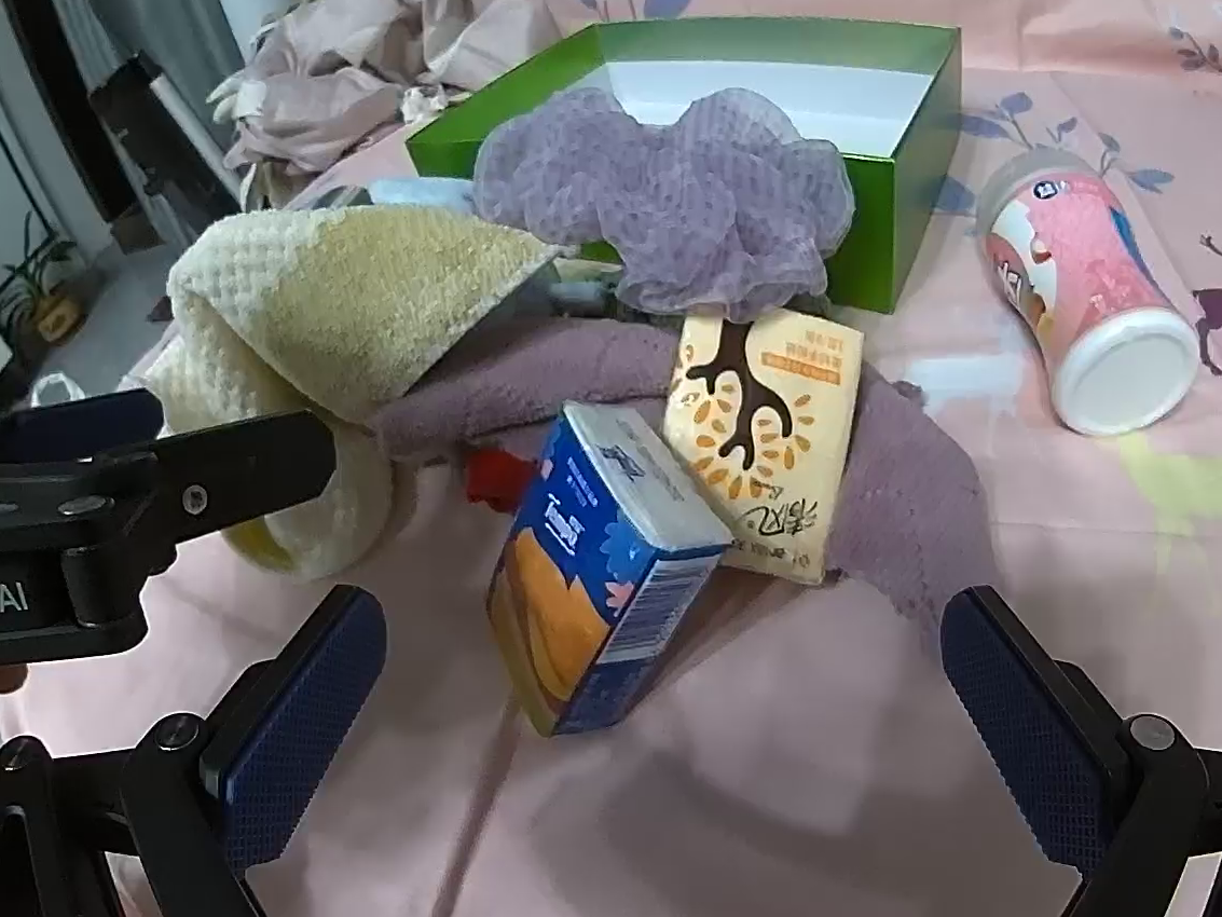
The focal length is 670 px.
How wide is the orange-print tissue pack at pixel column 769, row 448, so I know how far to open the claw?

Approximately 5.1 cm

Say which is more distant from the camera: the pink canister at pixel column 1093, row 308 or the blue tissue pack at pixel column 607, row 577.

The pink canister

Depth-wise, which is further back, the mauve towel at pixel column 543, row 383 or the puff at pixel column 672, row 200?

The mauve towel

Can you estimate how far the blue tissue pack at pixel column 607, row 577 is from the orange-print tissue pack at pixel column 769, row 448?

Approximately 6.2 cm

